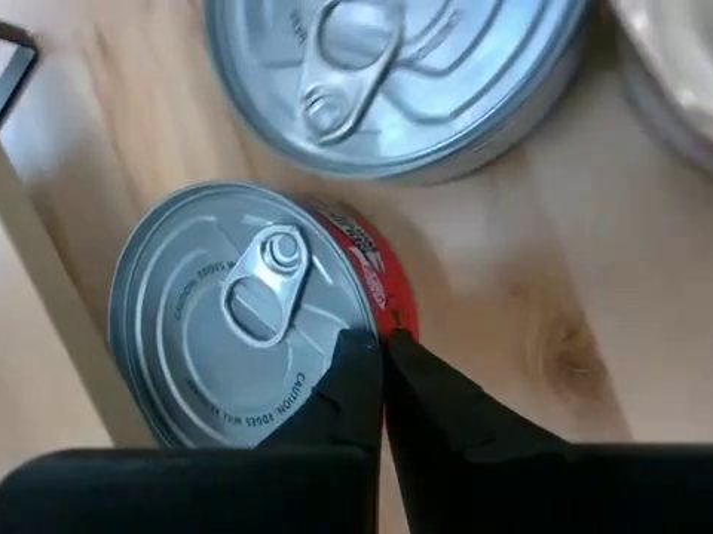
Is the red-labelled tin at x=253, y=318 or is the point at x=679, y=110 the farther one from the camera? The red-labelled tin at x=253, y=318 lies farther out.
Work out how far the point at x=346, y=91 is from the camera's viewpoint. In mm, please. Maybe 103 mm.
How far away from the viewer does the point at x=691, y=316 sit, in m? Looks like 0.109 m.
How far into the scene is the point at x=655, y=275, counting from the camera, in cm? 11.1 cm from the camera.
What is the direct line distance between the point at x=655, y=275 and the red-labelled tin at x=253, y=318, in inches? Just about 3.7 in.
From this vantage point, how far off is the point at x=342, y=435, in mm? 61 mm.
